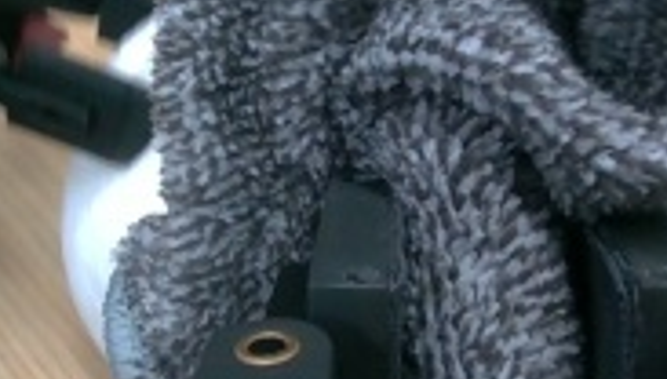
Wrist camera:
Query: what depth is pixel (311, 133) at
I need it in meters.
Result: It's 0.091m away.
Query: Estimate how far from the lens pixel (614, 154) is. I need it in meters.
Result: Somewhere near 0.077m.
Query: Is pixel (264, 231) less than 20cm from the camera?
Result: Yes.
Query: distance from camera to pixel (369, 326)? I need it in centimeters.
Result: I'd say 7.4cm.
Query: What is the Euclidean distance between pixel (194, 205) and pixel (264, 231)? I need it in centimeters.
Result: Around 0.9cm.
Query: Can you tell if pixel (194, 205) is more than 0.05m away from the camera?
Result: Yes.
